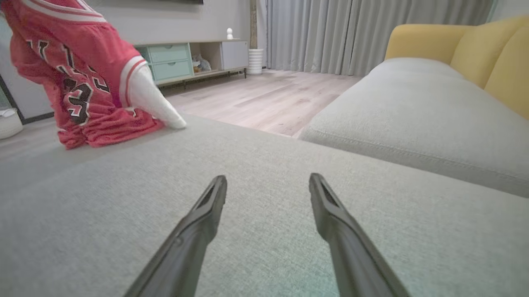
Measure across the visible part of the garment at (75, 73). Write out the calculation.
Real size ≈ 14.3 cm
Edge pixels: (46, 93), (127, 41)
Size in the image = √((127 - 46)² + (93 - 41)²) = 96 px
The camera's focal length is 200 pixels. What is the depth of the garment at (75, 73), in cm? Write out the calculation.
Distance from the camera = focal length × real size / size in the image = 200 × 14.3 / 96 = 29.8 cm
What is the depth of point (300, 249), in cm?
15.1
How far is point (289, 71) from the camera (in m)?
3.551
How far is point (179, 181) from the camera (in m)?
0.228
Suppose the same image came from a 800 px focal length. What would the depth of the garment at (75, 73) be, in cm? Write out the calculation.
Distance from the camera = focal length × real size / size in the image = 800 × 14.3 / 96 = 119.2 cm
